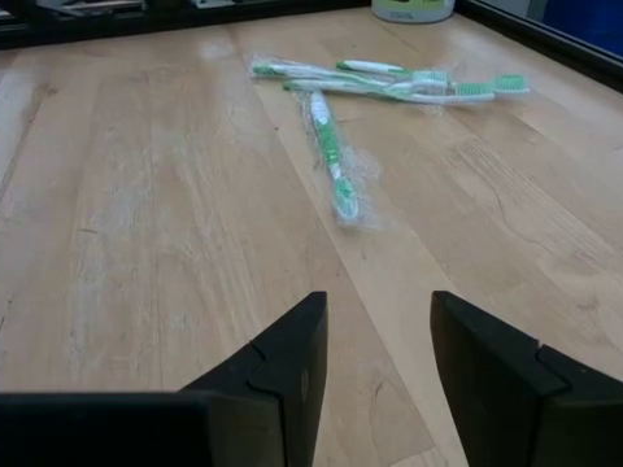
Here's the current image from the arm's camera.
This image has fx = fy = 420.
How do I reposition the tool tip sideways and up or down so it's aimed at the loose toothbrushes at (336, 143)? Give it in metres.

left by 0.012m, then up by 0.011m

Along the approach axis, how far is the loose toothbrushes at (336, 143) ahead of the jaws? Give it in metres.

around 0.211m

